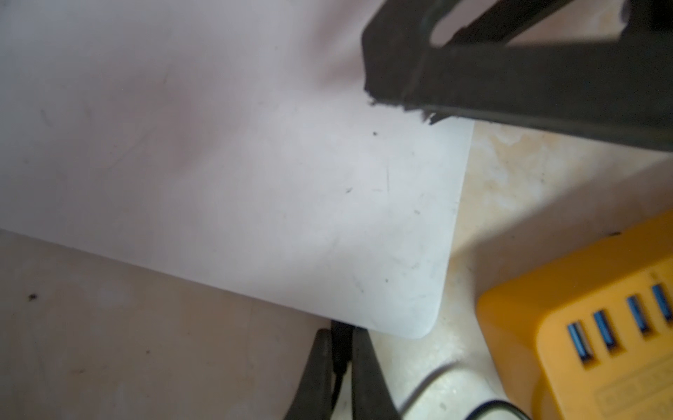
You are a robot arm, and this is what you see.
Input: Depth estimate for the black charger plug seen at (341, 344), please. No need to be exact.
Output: Approximately 0.09 m
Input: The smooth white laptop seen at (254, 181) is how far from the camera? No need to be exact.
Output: Approximately 0.09 m
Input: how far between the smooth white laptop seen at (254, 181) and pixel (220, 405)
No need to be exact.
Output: Approximately 0.09 m
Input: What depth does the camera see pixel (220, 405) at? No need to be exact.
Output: Approximately 0.09 m
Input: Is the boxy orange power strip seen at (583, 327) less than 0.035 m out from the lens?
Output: No
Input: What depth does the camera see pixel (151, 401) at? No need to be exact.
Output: Approximately 0.09 m
